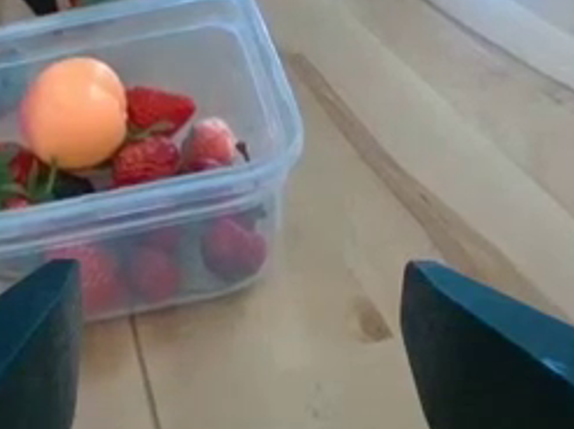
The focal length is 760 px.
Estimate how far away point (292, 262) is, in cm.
30.1
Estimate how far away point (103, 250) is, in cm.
25.5
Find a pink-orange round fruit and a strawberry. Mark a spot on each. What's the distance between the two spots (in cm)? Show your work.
Pink-orange round fruit: pixel (71, 117), depth ≈ 29.8 cm
Strawberry: pixel (159, 110), depth ≈ 31.8 cm
Offset in the image plane ≈ 3.4 cm
Depth offset = 31.8 - 29.8 = 2.0 cm
Distance = sqrt(offset in the image plane^2 + depth offset^2) = sqrt(3.4^2 + 2.0^2) = 3.9 cm
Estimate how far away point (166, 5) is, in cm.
36.3
